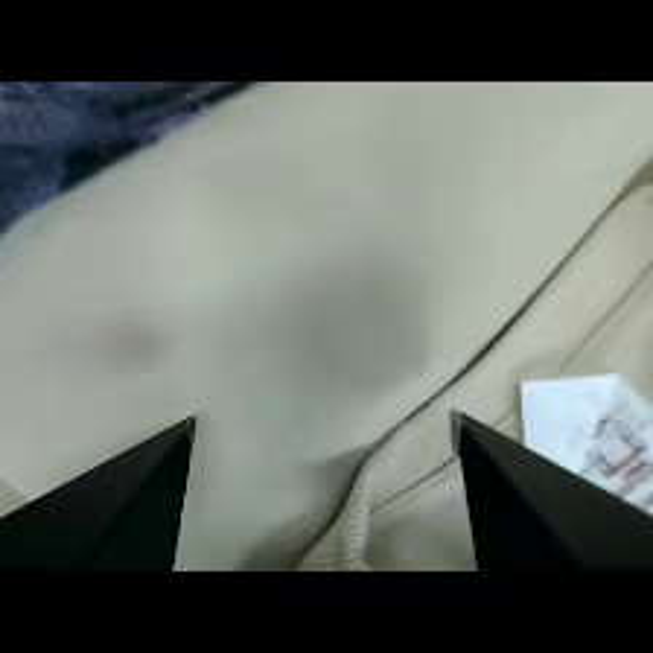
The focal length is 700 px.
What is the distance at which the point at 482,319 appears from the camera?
0.200m

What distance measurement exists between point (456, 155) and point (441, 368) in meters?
0.063

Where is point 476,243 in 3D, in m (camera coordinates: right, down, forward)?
(0.047, -0.026, 0.190)

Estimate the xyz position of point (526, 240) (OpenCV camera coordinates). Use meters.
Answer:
(0.060, -0.026, 0.189)

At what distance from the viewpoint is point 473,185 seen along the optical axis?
0.603 ft

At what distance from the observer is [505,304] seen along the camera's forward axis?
0.647ft

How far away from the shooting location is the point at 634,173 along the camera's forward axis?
0.178 m

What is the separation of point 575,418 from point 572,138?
3.18 inches

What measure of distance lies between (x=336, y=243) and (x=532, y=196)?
53 millimetres

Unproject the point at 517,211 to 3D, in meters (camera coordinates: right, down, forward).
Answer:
(0.056, -0.034, 0.186)

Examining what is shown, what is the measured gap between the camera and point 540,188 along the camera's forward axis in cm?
18.2

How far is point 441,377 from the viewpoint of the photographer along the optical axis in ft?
0.691

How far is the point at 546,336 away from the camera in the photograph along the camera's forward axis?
197mm

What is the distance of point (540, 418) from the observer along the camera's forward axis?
0.681ft

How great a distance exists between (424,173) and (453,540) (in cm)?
11.9

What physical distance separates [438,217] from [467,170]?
0.047ft

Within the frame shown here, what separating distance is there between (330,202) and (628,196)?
0.252 ft

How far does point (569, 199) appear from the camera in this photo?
183 mm
